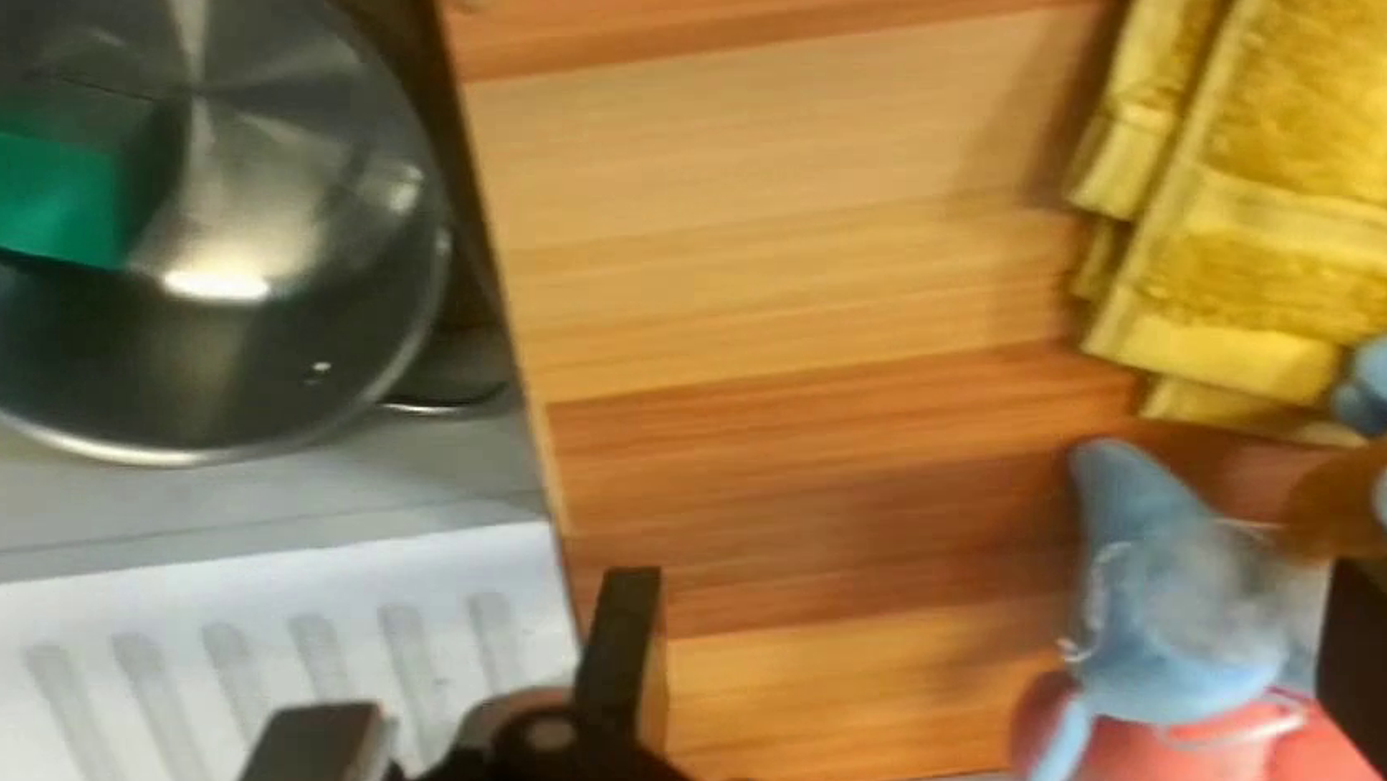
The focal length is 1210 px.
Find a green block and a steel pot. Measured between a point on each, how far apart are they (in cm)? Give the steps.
Green block: at (50, 191), depth: about 26.9 cm
Steel pot: at (305, 93), depth: about 25.9 cm
Gap across the image: about 6.3 cm
Depth gap = 26.9 - 25.9 = 1.0 cm
Total distance = sqrt(gap across the image^2 + depth gap^2) = sqrt(6.3^2 + 1.0^2) = 6.4 cm
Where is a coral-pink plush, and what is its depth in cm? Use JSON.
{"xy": [1212, 763], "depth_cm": 23.9}
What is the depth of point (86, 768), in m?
0.265
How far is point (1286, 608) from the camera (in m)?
0.200
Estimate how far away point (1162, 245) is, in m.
0.207
